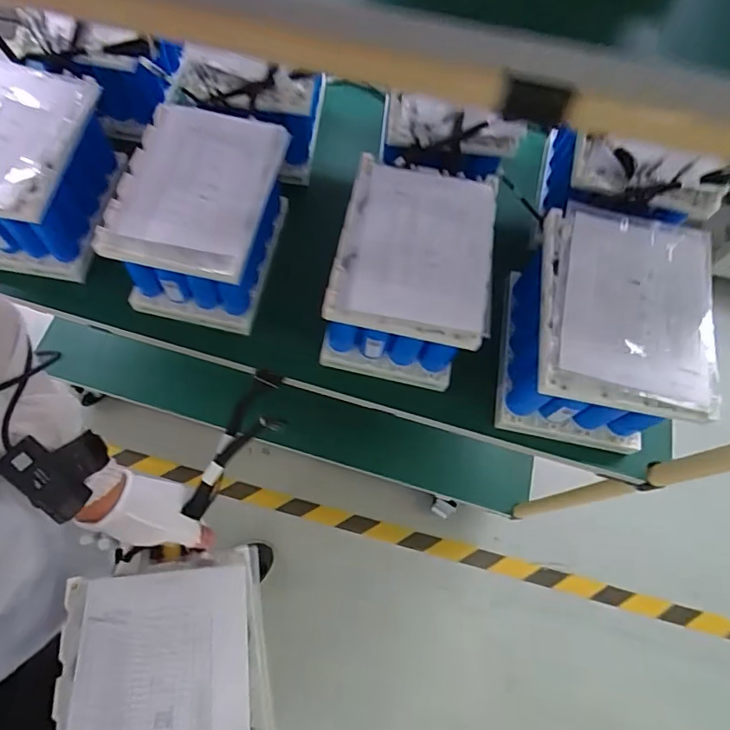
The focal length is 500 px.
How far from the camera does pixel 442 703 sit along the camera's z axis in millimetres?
1308

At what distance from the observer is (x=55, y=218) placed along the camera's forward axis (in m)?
0.668

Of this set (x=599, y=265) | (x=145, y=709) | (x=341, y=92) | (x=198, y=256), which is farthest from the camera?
(x=341, y=92)

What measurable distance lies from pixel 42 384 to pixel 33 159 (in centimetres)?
36.4

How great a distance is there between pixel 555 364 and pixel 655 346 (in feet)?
0.385

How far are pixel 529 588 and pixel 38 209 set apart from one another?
1268 millimetres

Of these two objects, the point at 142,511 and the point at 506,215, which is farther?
the point at 506,215

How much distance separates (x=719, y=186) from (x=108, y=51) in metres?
0.817

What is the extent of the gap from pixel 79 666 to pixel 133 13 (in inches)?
19.46

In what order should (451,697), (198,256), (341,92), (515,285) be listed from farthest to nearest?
(451,697) → (341,92) → (515,285) → (198,256)

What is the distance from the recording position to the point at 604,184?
0.688 metres

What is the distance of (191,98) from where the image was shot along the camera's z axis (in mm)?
645

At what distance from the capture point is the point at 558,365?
0.556m

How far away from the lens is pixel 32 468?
13.82 inches

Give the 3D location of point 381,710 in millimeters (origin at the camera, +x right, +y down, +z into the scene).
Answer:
(33, 870, 1289)

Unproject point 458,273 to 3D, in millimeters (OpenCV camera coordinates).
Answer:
(104, -107, 583)

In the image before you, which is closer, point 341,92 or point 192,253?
point 192,253

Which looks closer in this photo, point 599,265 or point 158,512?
point 158,512

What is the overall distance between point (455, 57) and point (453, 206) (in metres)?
0.389

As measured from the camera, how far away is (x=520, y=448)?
701 millimetres

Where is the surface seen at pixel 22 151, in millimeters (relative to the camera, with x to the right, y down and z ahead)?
(-432, -270, 573)

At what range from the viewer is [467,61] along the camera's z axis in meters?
0.234

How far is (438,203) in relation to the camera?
61.6 centimetres
